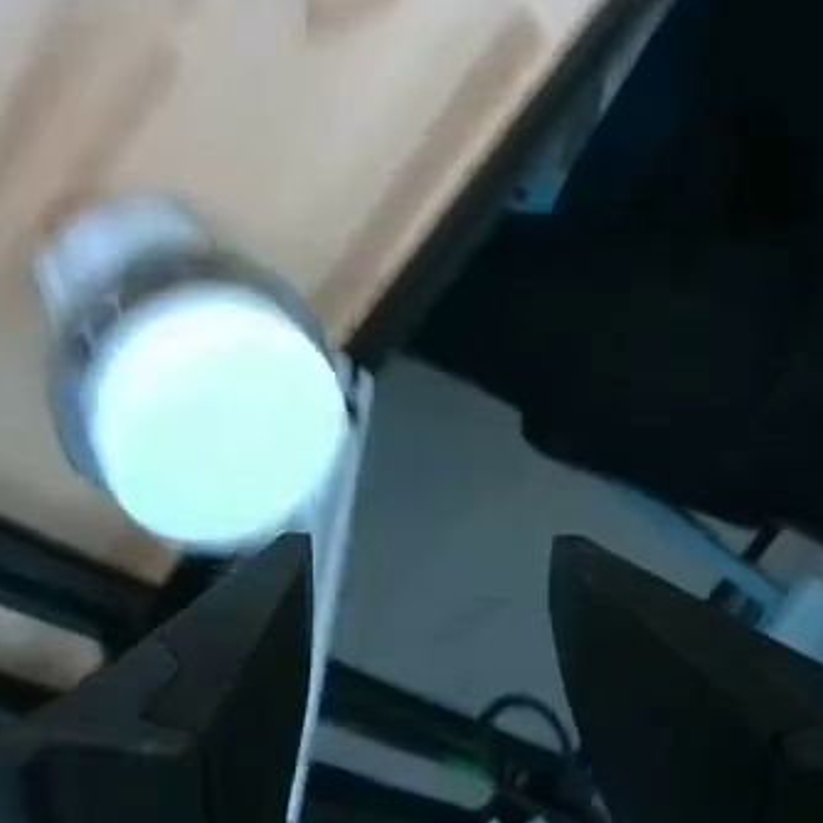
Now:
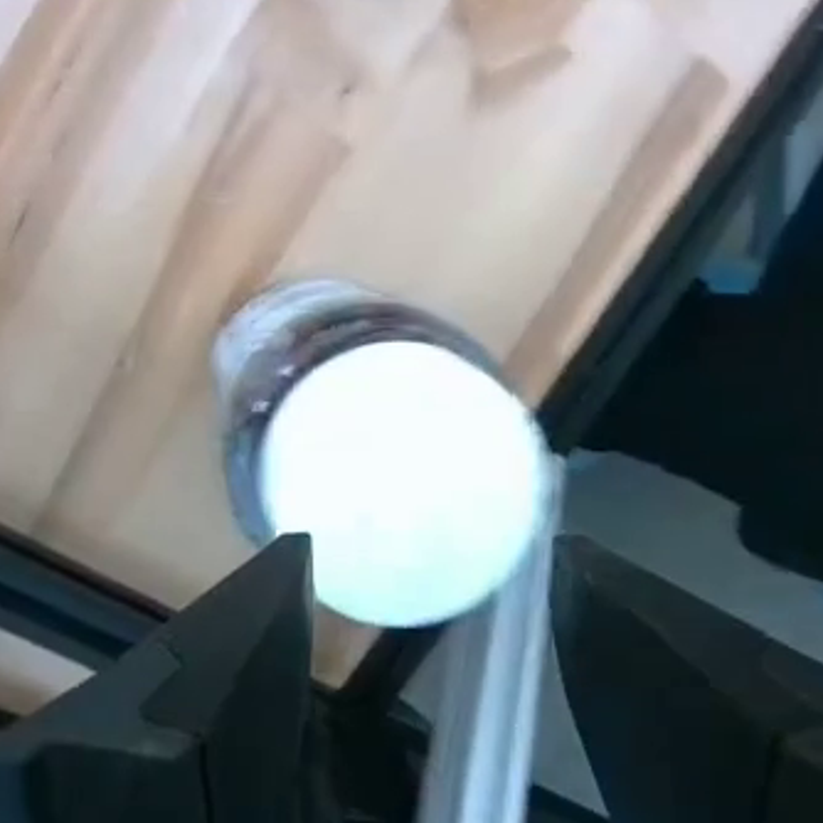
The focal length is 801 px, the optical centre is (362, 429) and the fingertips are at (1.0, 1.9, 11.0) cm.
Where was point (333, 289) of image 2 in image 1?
[163, 228]
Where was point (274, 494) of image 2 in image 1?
[106, 434]
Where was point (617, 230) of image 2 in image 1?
[436, 164]
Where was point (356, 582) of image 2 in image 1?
[176, 506]
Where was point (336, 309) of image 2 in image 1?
[165, 257]
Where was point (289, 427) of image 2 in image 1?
[123, 374]
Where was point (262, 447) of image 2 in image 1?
[91, 380]
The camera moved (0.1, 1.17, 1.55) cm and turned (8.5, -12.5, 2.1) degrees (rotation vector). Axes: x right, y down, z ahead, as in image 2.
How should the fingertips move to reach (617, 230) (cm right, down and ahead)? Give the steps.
Match in image 1: (436, 164)
Lens distortion: small
Without the rotation = (436, 164) rotated by (-8.5, 12.5, -2.1) degrees = (605, 277)
Disparity in y = 277 - 230 = 47 px
Pixels from centre = 277 - 429 = -152 px
Depth = (focal length · move down - pixels from centre · move ahead) / disparity = (801 · 1.17 - (-152) · 1.55) / 47 = (937.17 - (-235.6)) / 47 = 1172.77 / 47 = 25.0 cm
Right of the camera = (x - centre x) · depth / focal length = (617 - 362) · 25.0 / 801 = 8.0 cm
Down from the camera = (y - centre y) · depth / focal length = (230 - 429) · 25.0 / 801 = -6.2 cm
From the fingertips = (right, down, depth) - fingertips = (8.0, -6.2, 25.0) - (1.0, 1.9, 11.0) = (7.0, -8.1, 14.0) cm
Would the fingertips close on that exact spot? no
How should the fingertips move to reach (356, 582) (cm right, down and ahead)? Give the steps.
Match in image 1: (176, 506)
Lens distortion: small
Without the rotation = (176, 506) rotated by (-8.5, 12.5, -2.1) degrees = (357, 629)
Disparity in y = 629 - 582 = 47 px
Pixels from centre = 629 - 429 = 200 px
Depth = (focal length · move down - pixels from centre · move ahead) / disparity = (801 · 1.17 - 200 · 1.55) / 47 = (937.17 - 310) / 47 = 627.17 / 47 = 13.3 cm
Right of the camera = (x - centre x) · depth / focal length = (356 - 362) · 13.3 / 801 = -0.1 cm
Down from the camera = (y - centre y) · depth / focal length = (582 - 429) · 13.3 / 801 = 2.5 cm
From the fingertips = (right, down, depth) - fingertips = (-0.1, 2.5, 13.3) - (1.0, 1.9, 11.0) = (-1.1, 0.6, 2.3) cm
Would the fingertips close on that exact spot? no
